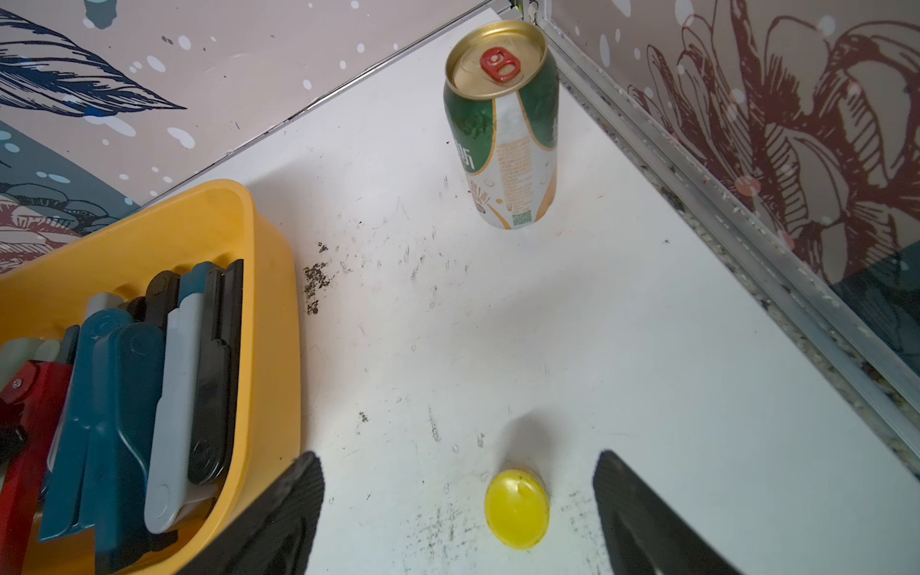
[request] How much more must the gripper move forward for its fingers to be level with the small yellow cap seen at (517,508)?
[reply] ~0.037 m.
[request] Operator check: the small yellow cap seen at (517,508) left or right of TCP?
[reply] Right.
